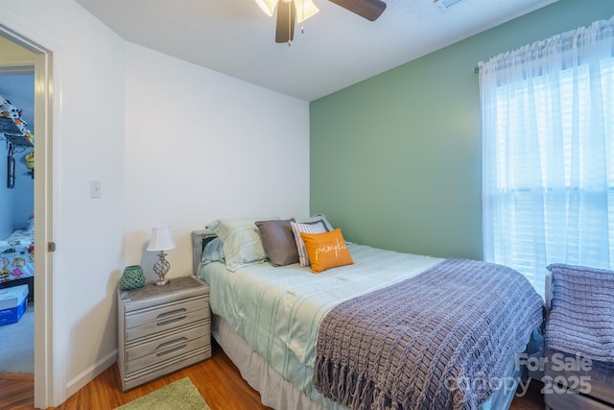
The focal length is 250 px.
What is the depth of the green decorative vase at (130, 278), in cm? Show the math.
Edge pixels: (119, 280), (145, 280)
Real size ≈ 19.7 cm
Size in the image = 145 - 119 = 26 px
Depth = focal length · real size / size in the image = 250 · 19.7 / 26 = 189.4 cm
